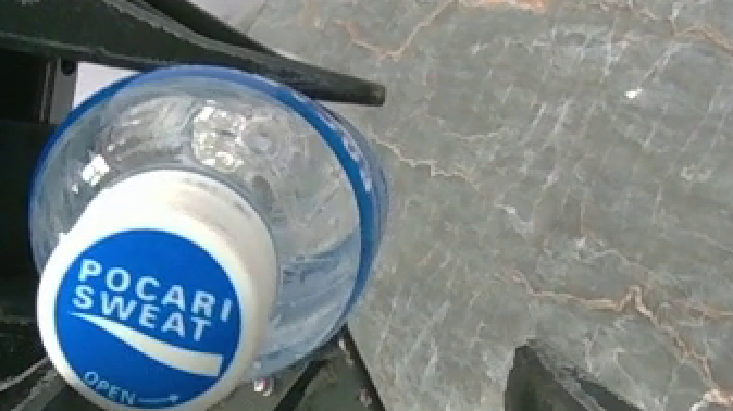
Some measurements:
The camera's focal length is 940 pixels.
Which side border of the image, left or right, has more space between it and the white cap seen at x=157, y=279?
right

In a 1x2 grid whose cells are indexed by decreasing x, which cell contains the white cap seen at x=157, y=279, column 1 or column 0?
column 1

